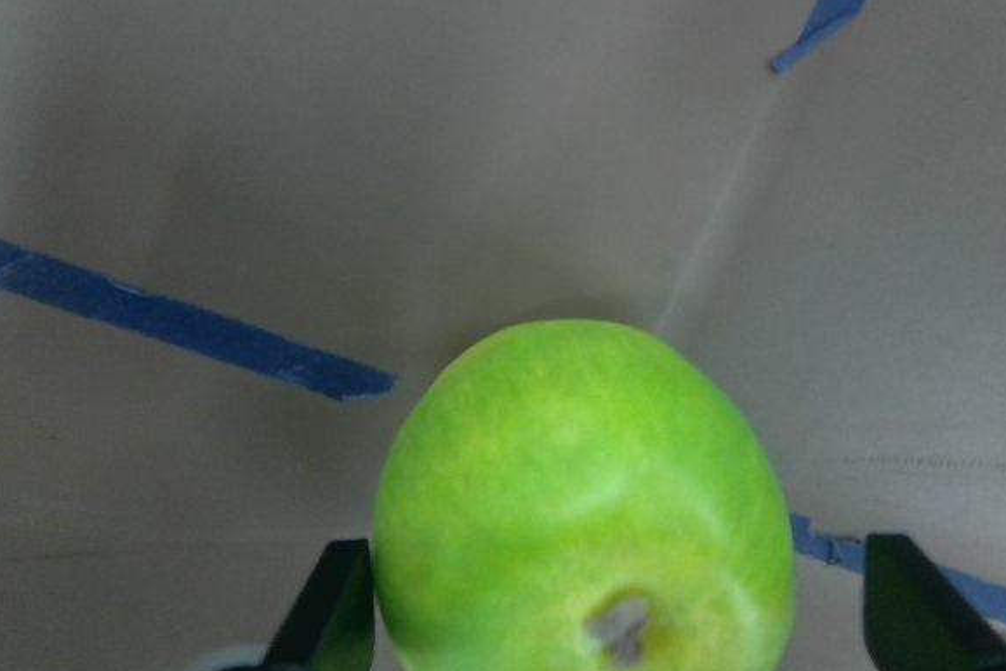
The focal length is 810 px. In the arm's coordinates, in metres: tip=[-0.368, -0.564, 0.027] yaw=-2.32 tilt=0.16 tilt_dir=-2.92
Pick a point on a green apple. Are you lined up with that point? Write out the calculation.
Green apple: pixel (582, 520)
Where the gripper would land: (612, 552)
Gap right in the image ≈ -0.010 m
Gap up in the image ≈ 0.019 m
Image right, in the arm's axes = (cos(yaw), sin(yaw)) = (cos(-2.32), sin(-2.32)) = (-0.681, -0.732)
Image up, in the arm's axes = (-sin(yaw), cos(yaw)) = (0.732, -0.681)
Move = gap right × image right + gap up × image up = -0.010 × (-0.681, -0.732) + 0.019 × (0.732, -0.681) = (0.021, -0.006) m
Goal = tip + move = (-0.368, -0.564) + (0.021, -0.006) = (-0.347, -0.570) m
Distance to move = √(0.021² + (-0.006)²) = 0.022 m
Lined up (within 0.02 m)? 0.022 ≥ 0.02, so no
